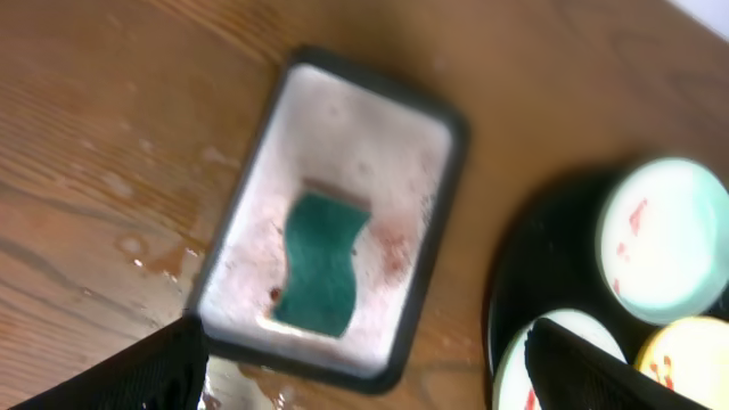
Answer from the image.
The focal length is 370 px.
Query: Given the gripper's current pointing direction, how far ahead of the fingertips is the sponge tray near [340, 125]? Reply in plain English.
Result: That'd be 275 mm.
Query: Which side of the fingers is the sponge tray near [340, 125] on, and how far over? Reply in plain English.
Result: It's 25 mm left.
